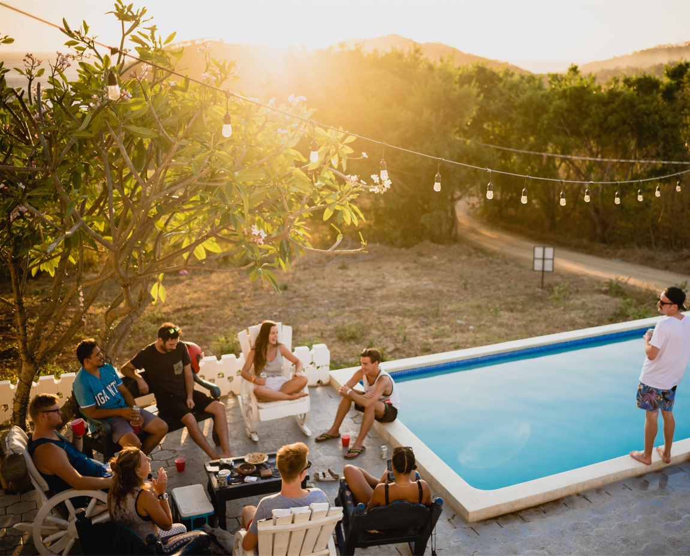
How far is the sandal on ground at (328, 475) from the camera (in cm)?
476.6
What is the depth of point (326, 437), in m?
5.438
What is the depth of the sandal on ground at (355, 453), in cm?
513.7
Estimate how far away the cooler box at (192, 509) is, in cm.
381.8
